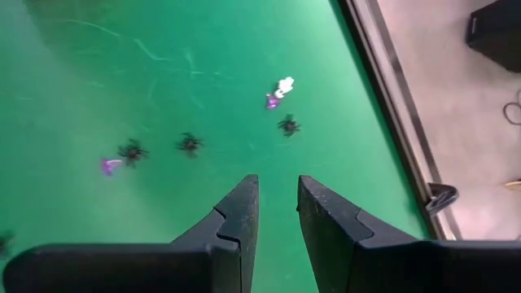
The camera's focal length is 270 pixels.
<question>Starting at the middle of the photo, does the path to the black spider @ (133, 153) head towards or away from the right border?</question>
<answer>Away from.</answer>
<question>A card covers exactly one half of the image, left or right. Which half must it be if the black spider @ (133, 153) is showing?</question>
<answer>Right.</answer>
